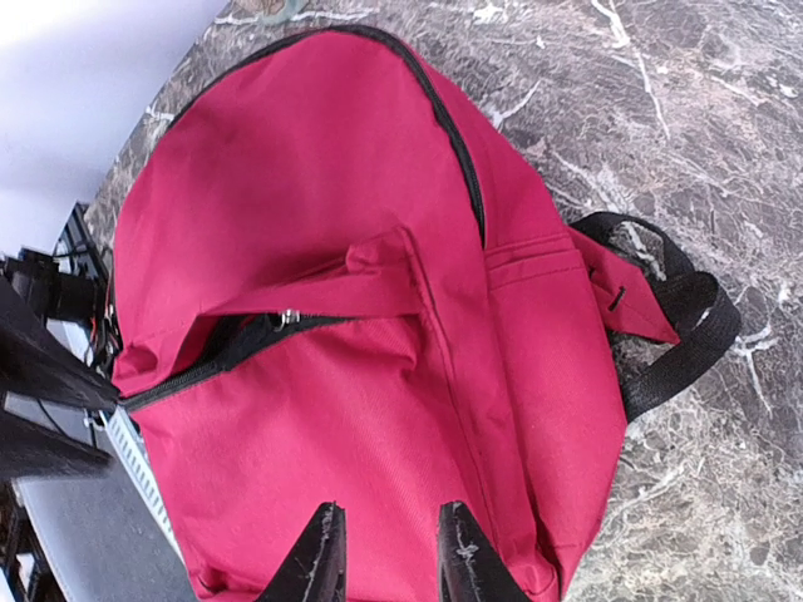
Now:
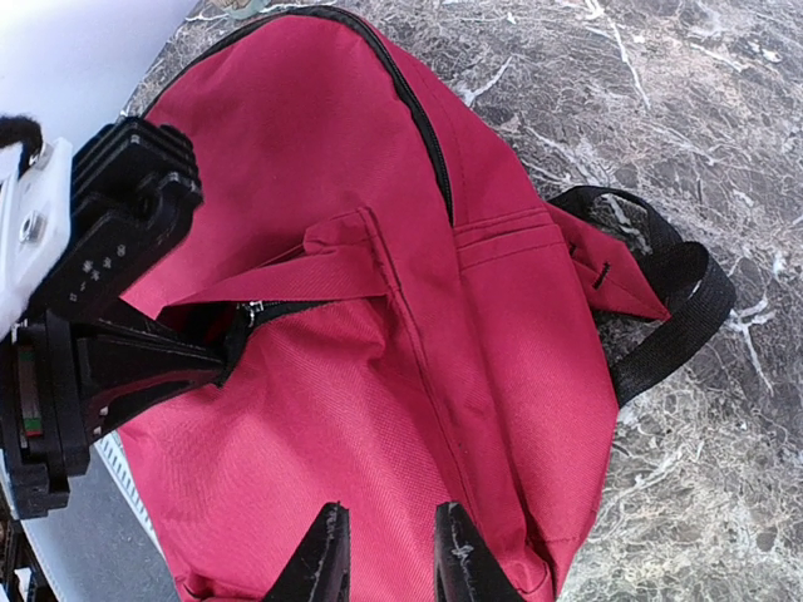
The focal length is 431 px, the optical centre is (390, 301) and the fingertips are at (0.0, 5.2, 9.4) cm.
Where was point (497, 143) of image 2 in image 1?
[526, 169]
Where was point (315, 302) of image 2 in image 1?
[352, 317]
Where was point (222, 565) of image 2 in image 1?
[239, 560]
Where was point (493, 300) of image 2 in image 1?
[517, 319]
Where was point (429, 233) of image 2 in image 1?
[463, 255]
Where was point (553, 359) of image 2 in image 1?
[569, 376]
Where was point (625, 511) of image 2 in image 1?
[628, 520]
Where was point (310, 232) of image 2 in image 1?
[353, 251]
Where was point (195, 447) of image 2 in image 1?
[218, 449]
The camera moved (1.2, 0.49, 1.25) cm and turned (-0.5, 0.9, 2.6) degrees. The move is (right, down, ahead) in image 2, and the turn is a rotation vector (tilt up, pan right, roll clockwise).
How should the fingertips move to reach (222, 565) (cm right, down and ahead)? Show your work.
Match in image 1: (239, 560)
Lens distortion: too large to triangulate
Depth by eye ~ 21.7 cm
Right of the camera ~ -10.3 cm
Down from the camera ~ 16.2 cm
Offset = (right, down, depth) - fingertips = (-10.3, 16.2, 21.7) - (0.0, 5.2, 9.4) = (-10.3, 11.0, 12.3) cm
Between the fingers? no
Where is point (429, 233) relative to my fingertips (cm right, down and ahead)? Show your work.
Match in image 1: (463, 255)
Lens distortion: small
With the camera's turn undone = (463, 255) rotated by (0.5, -0.9, -2.6) degrees = (454, 248)
Disparity in x = 454 - 429 = 25 px
Pixels from centre = 454 - 390 = 64 px
Depth = (focal length * move right - pixels from centre * move ahead) / disparity = (431 * 1.2 - 64 * 1.25) / 25 = (517.2 - 80) / 25 = 437.2 / 25 = 17.5 cm
Right of the camera = (x - centre x) * depth / focal length = (429 - 390) * 17.5 / 431 = 1.6 cm
Down from the camera = (y - centre y) * depth / focal length = (233 - 301) * 17.5 / 431 = -2.8 cm
Offset = (right, down, depth) - fingertips = (1.6, -2.8, 17.5) - (0.0, 5.2, 9.4) = (1.6, -8.0, 8.1) cm
Between the fingers? no
